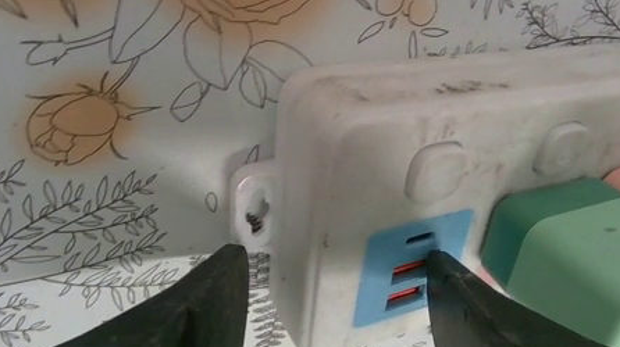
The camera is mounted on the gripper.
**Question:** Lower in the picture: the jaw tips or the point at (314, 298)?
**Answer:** The point at (314, 298).

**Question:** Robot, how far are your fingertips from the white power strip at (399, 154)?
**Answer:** 40 millimetres.

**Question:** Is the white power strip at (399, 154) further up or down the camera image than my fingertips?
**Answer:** Up.

